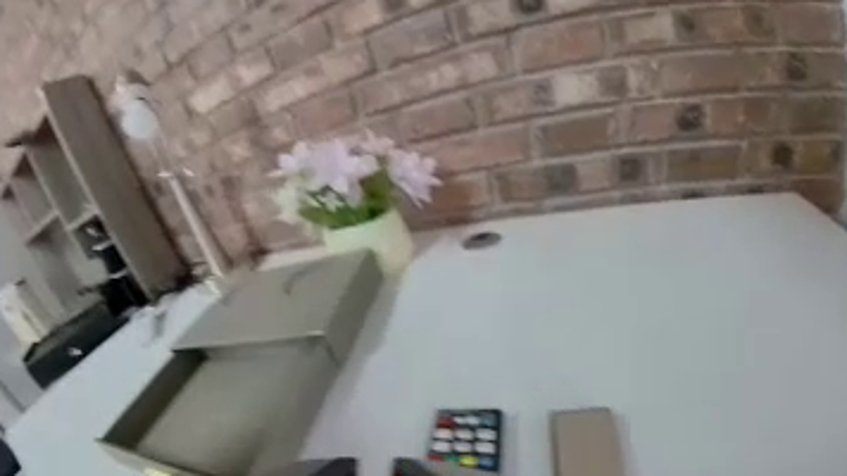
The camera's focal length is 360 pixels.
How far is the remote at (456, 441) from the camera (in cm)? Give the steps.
True size ≈ 4.9 cm
Opposite edges: (429, 441), (503, 441)
Size in pixels = 503 − 429 = 74 px
Depth = focal length × true size / size in pixels = 360 × 4.9 / 74 = 23.8 cm
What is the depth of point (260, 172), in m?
0.668
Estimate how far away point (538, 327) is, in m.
0.316
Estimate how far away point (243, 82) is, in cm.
56.7
